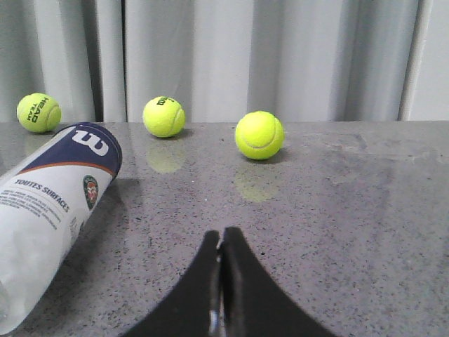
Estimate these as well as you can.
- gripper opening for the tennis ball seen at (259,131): 6.4 cm
